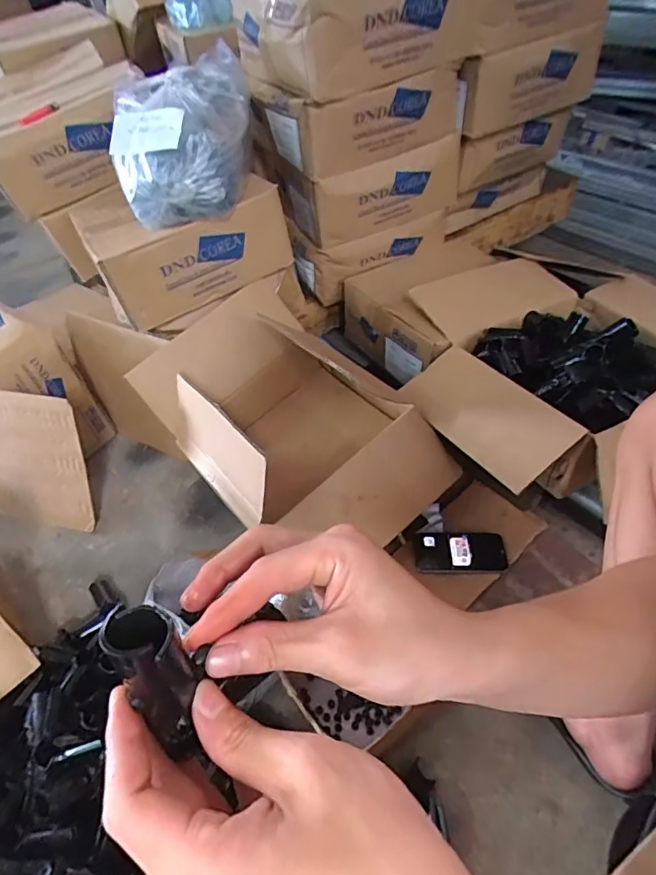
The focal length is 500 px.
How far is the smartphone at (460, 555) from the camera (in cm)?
82.3
